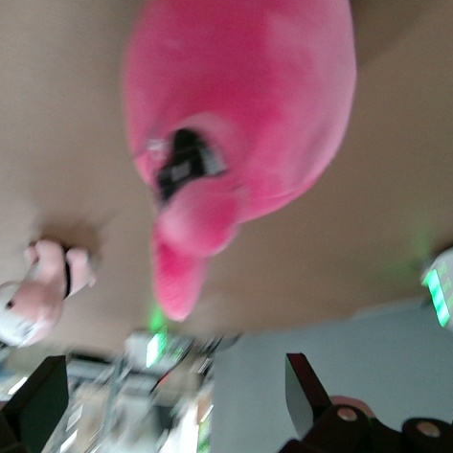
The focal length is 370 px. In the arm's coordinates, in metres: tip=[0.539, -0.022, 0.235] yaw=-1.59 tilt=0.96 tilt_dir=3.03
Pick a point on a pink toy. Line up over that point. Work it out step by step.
Pink toy: pixel (240, 79)
Where the gripper would land: (188, 271)
Offset right in the image ≈ 0.016 m
Offset up in the image ≈ 0.058 m
Image right, in the arm's axes = (cos(yaw), sin(yaw)) = (cos(-1.59), sin(-1.59)) = (-0.019, -1.000)
Image up, in the arm's axes = (-sin(yaw), cos(yaw)) = (1.000, -0.019)
Move = offset right · image right + offset up · image up = 0.016 · (-0.019, -1.000) + 0.058 · (1.000, -0.019) = (0.058, -0.017) m
Goal = tip + move = (0.539, -0.022) + (0.058, -0.017) = (0.597, -0.039) m
Distance to move = √(0.058² + (-0.017)²) = 0.060 m
Lined up before the move (within 0.02 m)? 0.060 ≥ 0.02, so no
